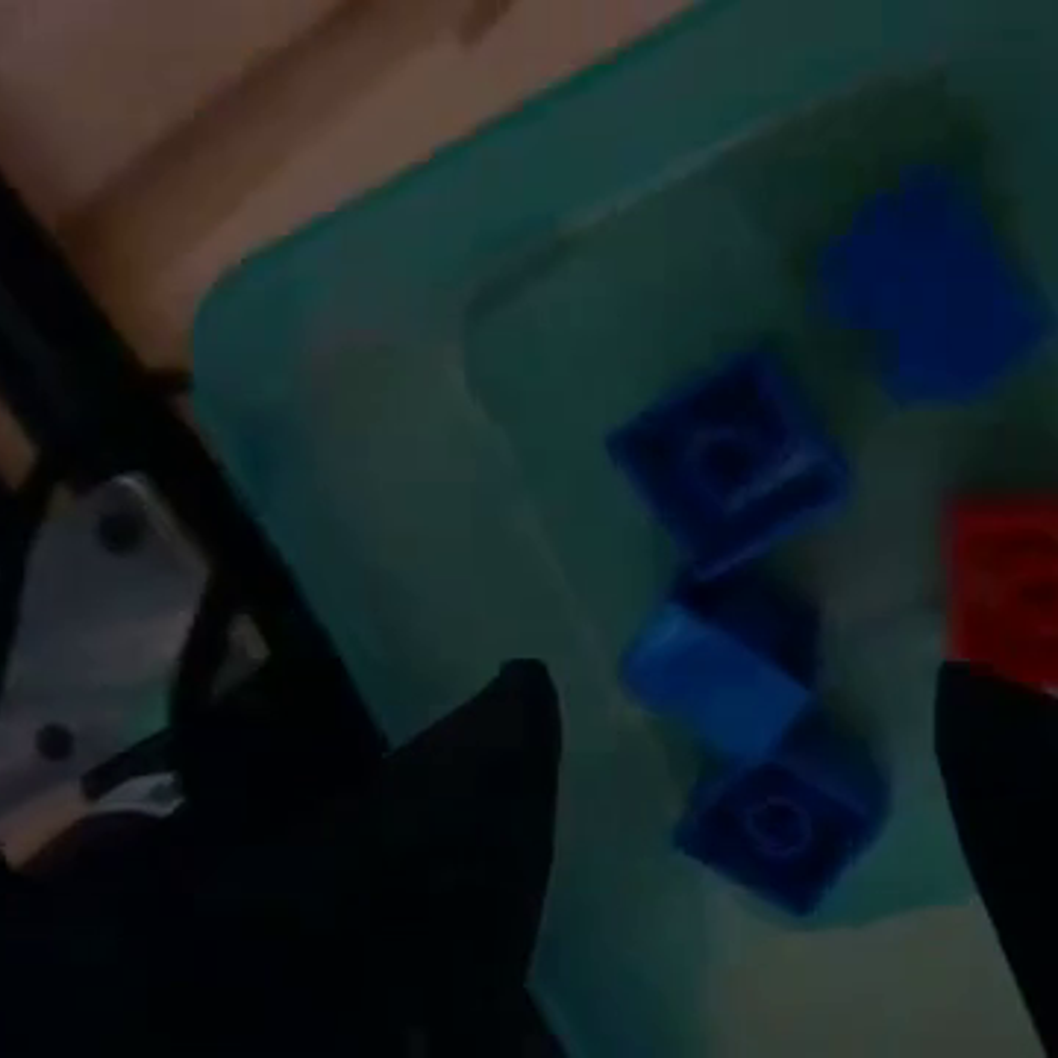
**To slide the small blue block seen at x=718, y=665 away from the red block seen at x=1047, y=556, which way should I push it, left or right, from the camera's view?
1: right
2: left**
2: left

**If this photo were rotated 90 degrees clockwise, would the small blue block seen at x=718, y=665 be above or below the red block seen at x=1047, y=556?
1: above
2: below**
1: above

